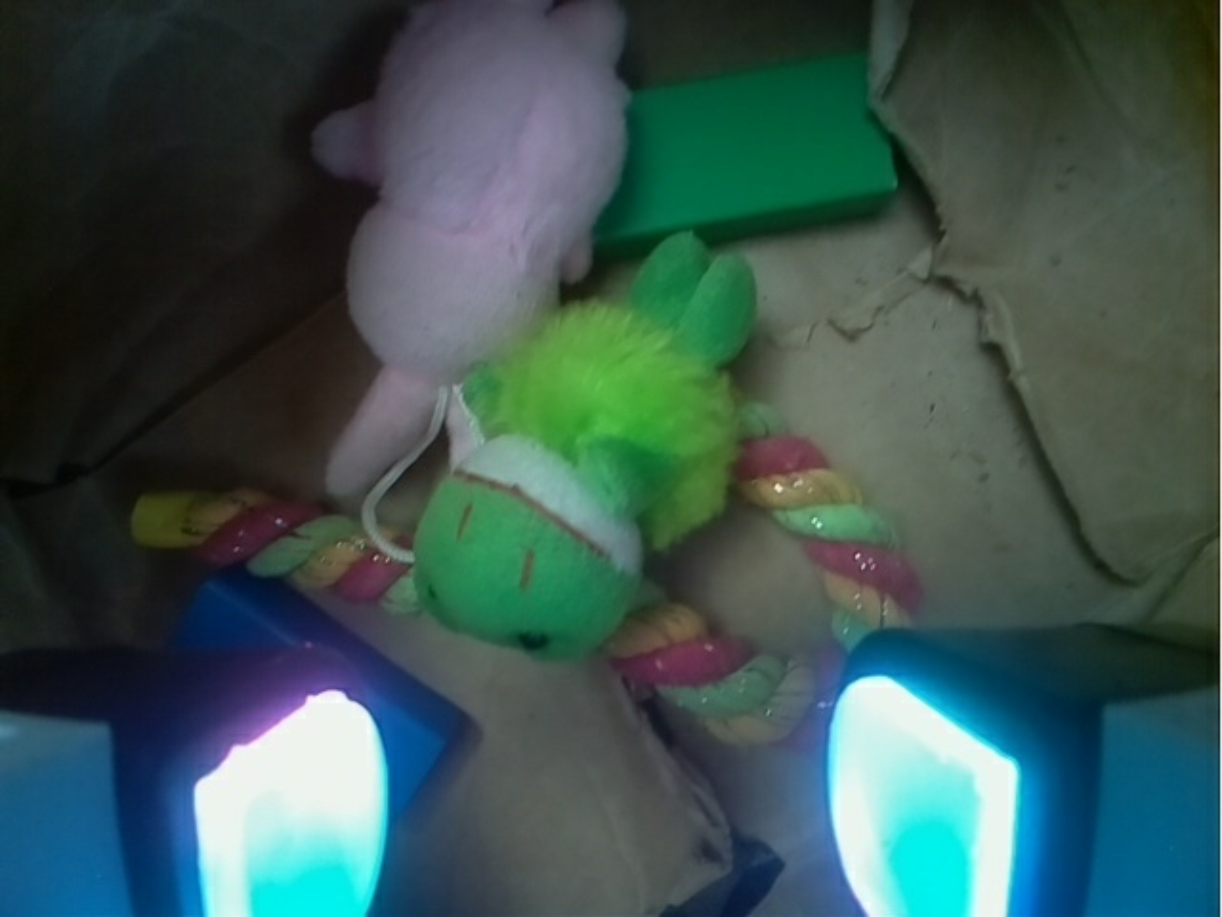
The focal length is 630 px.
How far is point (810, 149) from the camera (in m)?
0.119
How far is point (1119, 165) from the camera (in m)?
0.126
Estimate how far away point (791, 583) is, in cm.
13.4
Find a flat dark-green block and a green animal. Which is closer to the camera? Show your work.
Flat dark-green block: at (755, 153), depth ≈ 12.0 cm
Green animal: at (575, 480), depth ≈ 9.0 cm
Depths: 9.0 < 12.0
Closer to the camera: green animal
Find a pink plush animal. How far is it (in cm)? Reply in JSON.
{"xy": [487, 190], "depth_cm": 10.0}
